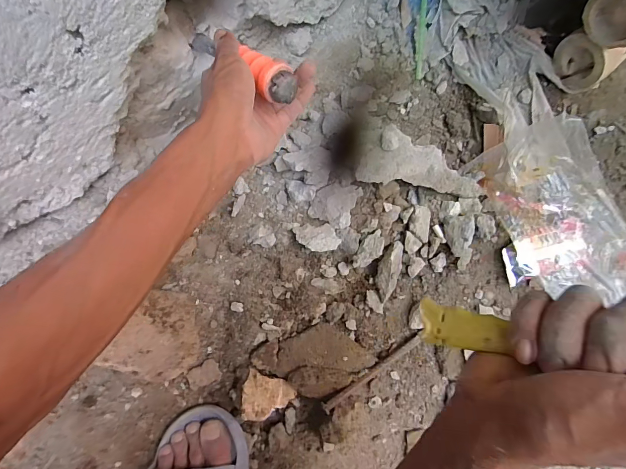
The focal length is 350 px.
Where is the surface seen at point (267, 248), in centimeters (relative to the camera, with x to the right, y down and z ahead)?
(-5.6, 1.7, 43.2)

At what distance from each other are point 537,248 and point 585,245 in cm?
6.0

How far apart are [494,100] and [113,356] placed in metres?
0.553

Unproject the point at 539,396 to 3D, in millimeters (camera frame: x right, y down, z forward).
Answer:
(111, 80, 172)

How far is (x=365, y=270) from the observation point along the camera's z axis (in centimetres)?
44.8

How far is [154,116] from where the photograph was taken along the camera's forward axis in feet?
1.359

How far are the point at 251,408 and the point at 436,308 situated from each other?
27.5 cm

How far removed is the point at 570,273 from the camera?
447mm

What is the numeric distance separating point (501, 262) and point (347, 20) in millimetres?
376

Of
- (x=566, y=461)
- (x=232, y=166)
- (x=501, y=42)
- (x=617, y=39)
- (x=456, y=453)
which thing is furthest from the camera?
(x=501, y=42)

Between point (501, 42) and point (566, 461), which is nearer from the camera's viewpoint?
point (566, 461)

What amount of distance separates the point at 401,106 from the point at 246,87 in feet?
0.866

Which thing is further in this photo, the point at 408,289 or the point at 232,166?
the point at 408,289

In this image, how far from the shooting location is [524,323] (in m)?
0.200

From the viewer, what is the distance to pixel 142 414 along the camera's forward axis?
42.3cm

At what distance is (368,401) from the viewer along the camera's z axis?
1.458 ft

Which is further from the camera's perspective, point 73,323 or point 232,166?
point 232,166

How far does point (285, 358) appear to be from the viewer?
1.413 feet

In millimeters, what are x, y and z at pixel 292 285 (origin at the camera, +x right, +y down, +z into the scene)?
(-25, 64, 433)

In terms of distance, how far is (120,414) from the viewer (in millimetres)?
414

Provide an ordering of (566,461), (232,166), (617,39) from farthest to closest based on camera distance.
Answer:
(617,39), (232,166), (566,461)

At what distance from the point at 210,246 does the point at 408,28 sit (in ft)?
1.265

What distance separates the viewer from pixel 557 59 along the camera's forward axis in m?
0.484
